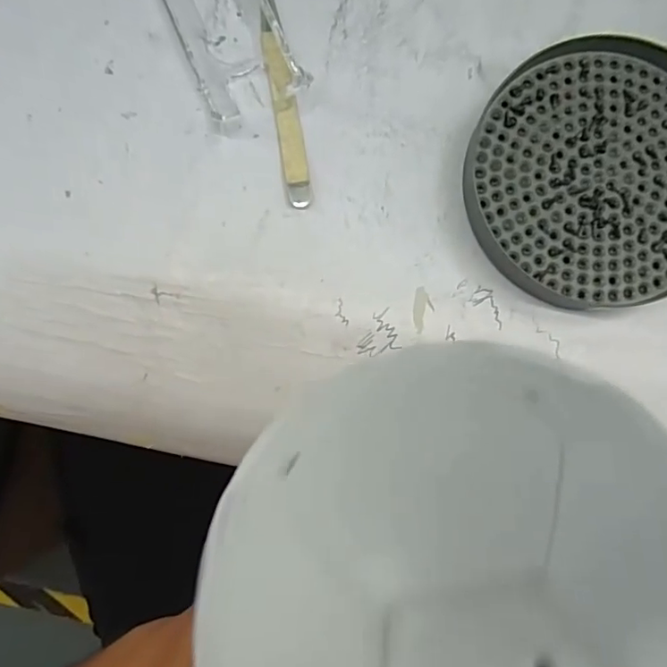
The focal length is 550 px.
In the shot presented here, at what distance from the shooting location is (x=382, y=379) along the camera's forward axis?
241 mm

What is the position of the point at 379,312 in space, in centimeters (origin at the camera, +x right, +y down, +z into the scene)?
(2.0, -0.9, 24.1)

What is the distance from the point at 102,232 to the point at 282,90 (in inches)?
4.04

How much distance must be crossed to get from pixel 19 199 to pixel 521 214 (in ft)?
0.73

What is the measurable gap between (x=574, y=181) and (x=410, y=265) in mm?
79

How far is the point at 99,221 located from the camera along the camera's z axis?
24.7 centimetres

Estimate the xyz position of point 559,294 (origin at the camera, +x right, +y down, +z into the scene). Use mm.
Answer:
(96, -17, 232)

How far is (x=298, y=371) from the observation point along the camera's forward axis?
239mm

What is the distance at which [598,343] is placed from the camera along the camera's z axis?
240mm

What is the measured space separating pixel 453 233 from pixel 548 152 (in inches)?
2.08

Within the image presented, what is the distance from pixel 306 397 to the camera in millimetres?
238

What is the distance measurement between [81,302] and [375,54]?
0.17 metres

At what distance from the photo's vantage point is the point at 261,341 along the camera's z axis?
0.24 metres

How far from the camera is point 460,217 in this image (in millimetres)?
246

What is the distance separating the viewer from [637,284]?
23.3 centimetres

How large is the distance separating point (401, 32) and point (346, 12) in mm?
27

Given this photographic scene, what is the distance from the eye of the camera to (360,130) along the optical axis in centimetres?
24.9

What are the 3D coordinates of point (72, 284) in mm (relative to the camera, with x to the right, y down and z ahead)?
(-115, -22, 244)
